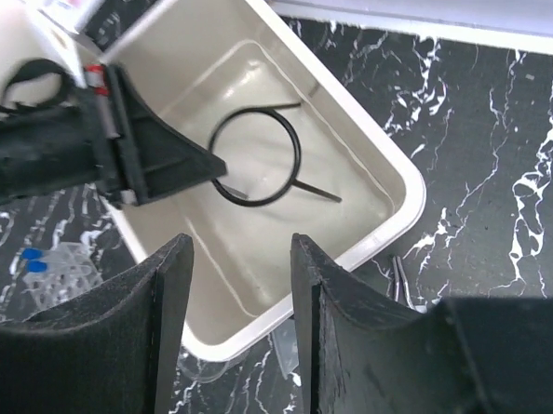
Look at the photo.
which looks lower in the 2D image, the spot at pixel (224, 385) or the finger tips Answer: The spot at pixel (224, 385).
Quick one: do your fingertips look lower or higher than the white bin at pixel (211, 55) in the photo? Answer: Lower.
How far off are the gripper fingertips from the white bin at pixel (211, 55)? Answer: About 34.6cm.
